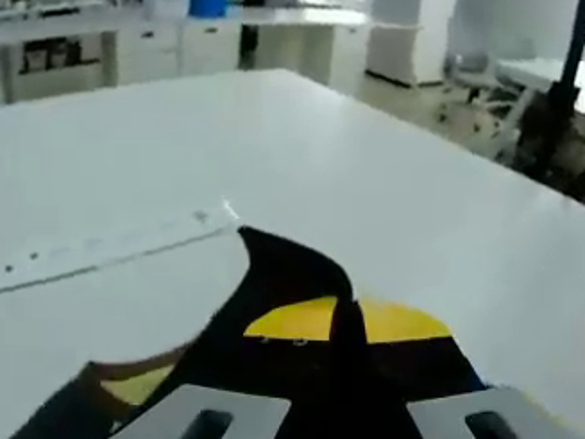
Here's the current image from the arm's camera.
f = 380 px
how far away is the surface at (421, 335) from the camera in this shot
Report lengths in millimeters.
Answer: 92 mm
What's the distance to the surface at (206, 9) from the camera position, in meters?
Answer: 2.150 m
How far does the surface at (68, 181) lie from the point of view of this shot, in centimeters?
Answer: 45.0 cm
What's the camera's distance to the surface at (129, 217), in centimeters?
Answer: 40.7 cm
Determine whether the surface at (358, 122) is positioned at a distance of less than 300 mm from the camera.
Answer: no
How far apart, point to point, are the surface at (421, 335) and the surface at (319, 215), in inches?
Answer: 13.9 in
